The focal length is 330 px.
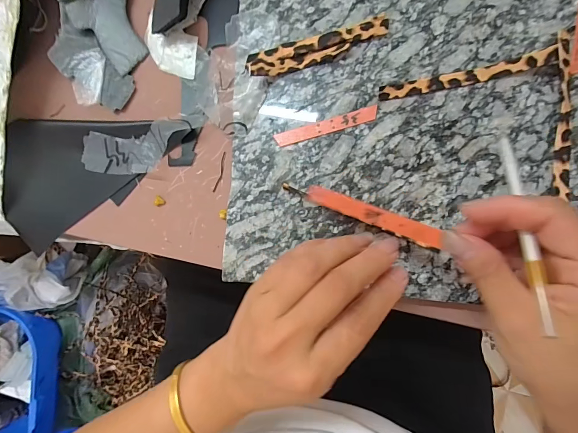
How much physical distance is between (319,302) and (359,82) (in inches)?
7.59

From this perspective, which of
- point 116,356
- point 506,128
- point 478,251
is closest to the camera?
point 478,251

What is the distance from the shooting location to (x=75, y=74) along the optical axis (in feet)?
1.06

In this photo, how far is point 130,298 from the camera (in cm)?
90.0

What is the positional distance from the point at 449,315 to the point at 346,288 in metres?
0.13

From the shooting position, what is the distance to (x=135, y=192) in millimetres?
314

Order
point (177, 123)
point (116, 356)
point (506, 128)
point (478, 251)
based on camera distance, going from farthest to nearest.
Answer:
point (116, 356) > point (177, 123) > point (506, 128) > point (478, 251)

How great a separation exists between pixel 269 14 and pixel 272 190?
0.500ft

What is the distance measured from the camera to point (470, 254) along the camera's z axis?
184mm

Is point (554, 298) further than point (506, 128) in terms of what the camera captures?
No

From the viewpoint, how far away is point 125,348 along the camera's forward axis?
899mm

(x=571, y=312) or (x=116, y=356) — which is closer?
(x=571, y=312)

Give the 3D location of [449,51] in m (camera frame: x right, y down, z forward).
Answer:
(0.129, -0.132, 0.262)

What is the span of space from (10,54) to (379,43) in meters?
0.32

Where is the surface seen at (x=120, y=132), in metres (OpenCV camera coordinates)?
(-0.154, -0.077, 0.310)

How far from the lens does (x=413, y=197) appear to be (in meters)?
0.26

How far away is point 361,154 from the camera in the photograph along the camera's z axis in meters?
0.27

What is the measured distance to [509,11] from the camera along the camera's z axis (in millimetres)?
256

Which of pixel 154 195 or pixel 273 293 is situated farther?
pixel 154 195

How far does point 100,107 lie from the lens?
32.1cm

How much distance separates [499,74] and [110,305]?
0.98m

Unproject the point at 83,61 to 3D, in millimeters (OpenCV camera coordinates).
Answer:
(-192, -146, 321)

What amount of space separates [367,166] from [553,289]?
15.0 cm
